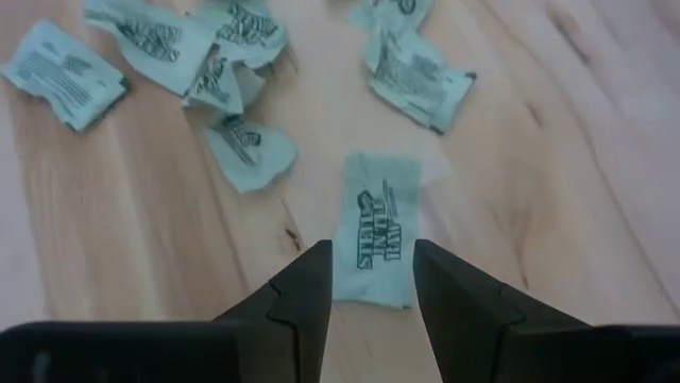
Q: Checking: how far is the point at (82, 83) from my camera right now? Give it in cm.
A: 15.9 cm
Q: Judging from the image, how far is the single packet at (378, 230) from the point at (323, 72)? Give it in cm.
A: 7.7 cm
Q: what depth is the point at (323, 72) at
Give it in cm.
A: 16.0 cm
